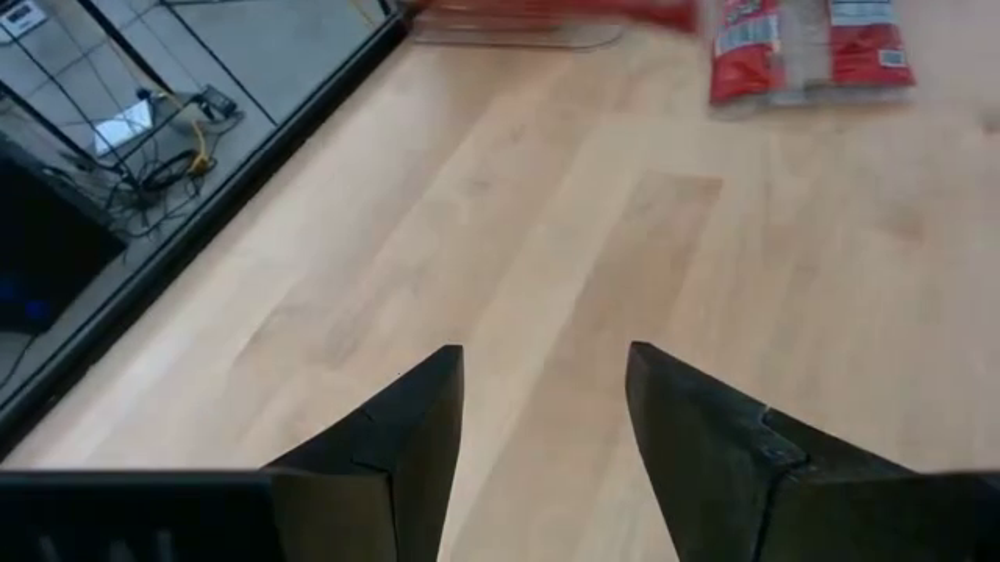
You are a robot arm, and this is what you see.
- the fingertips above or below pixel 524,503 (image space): above
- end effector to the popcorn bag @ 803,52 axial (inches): 9.4
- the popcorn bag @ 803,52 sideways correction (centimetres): 17.0 to the right
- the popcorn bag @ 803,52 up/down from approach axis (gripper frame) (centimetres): 8.5 up
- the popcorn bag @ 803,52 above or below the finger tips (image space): above
